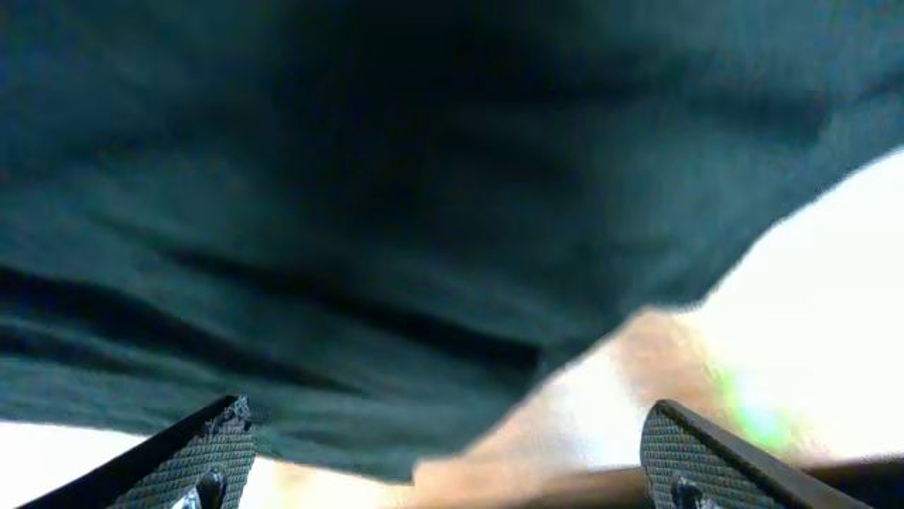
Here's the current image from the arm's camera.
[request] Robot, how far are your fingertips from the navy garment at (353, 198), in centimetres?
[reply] 5.1 centimetres
